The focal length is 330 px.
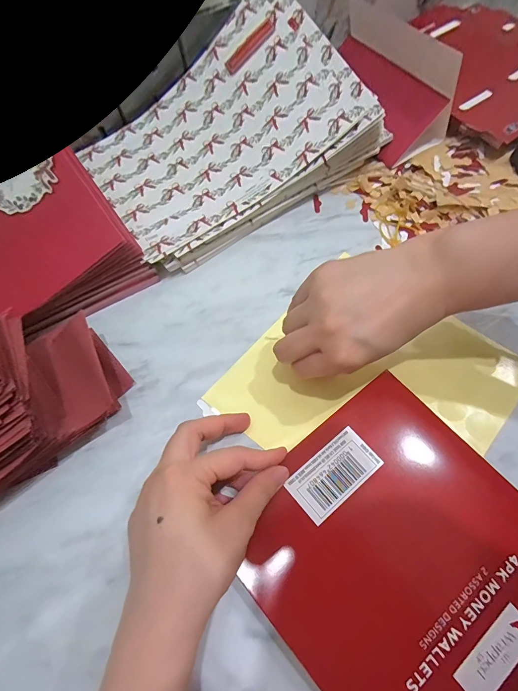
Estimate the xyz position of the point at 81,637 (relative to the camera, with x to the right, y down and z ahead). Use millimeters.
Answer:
(-120, 198, 208)

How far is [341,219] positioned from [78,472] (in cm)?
35.8

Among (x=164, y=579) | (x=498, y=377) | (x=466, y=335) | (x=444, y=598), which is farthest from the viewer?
(x=466, y=335)

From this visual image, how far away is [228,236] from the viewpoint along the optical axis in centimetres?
37.3

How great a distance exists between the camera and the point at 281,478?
0.754 ft

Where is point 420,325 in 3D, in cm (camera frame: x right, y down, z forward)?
(11.1, -1.2, 22.5)

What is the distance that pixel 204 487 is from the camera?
0.20 metres

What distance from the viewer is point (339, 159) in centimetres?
39.3

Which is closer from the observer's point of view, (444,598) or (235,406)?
(444,598)

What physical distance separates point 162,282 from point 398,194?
0.896 feet

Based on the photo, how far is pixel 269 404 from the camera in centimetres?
28.6

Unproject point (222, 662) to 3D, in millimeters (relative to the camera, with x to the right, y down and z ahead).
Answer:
(-25, 211, 193)

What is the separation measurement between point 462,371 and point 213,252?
0.888 ft

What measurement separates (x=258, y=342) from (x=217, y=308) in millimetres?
56

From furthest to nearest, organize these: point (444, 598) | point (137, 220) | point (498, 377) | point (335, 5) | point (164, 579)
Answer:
point (335, 5)
point (137, 220)
point (498, 377)
point (444, 598)
point (164, 579)

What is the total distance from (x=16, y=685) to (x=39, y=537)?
89 mm

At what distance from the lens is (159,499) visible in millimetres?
188

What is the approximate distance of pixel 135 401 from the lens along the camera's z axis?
298 millimetres

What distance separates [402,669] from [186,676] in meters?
0.14

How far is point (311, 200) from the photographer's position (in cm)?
41.0

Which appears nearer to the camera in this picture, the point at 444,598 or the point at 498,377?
the point at 444,598

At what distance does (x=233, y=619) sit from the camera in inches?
8.09
